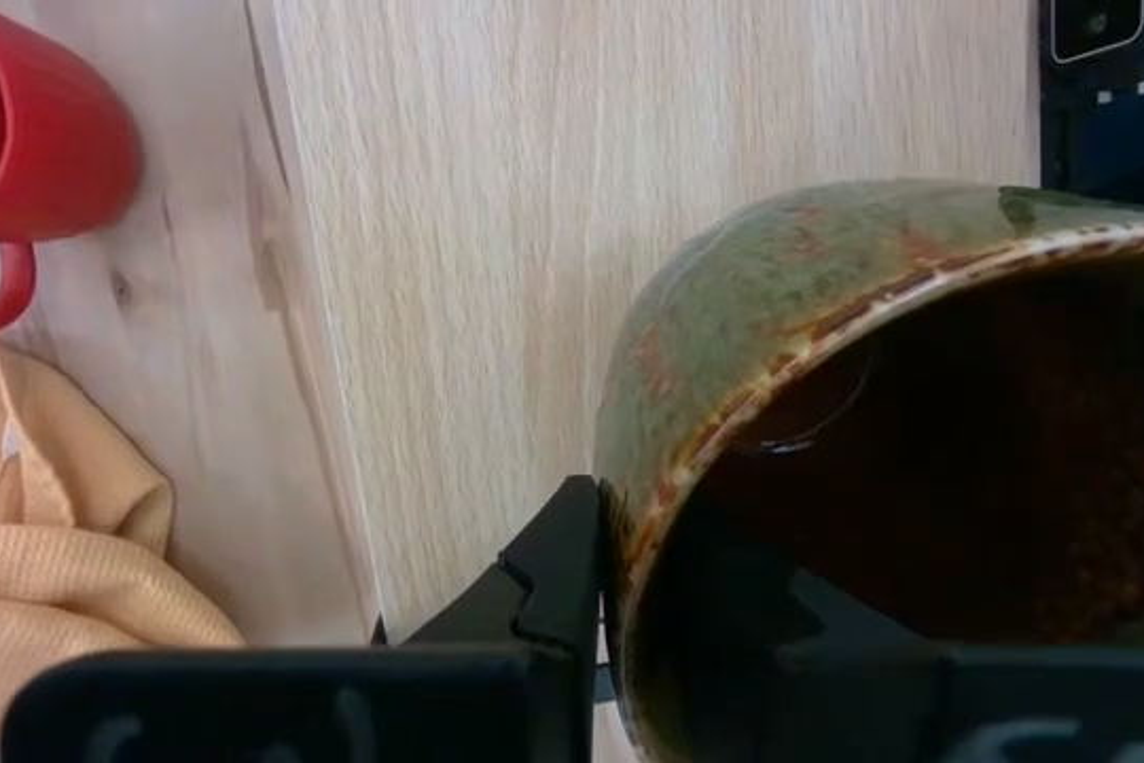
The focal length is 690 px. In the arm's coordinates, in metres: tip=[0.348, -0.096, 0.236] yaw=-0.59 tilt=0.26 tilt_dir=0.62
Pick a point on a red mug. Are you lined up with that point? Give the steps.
Red mug: at (9, 138)
Going straight down, the gripper lands at: (571, 423)
Offset right in the image ≈ -0.174 m
Offset up in the image ≈ 0.087 m
Image right, in the arm's axes = (cos(yaw), sin(yaw)) = (cos(-0.59), sin(-0.59)) = (0.831, -0.556)
Image up, in the arm's axes = (-sin(yaw), cos(yaw)) = (0.556, 0.831)
Move = offset right × image right + offset up × image up = -0.174 × (0.831, -0.556) + 0.087 × (0.556, 0.831) = (-0.096, 0.169) m
Target = tip + move = (0.348, -0.096) + (-0.096, 0.169) = (0.252, 0.073) m
Length of the move = √((-0.096)² + 0.169²) = 0.194 m
Lined up (within 0.02 m)? 0.194 ≥ 0.02, so no
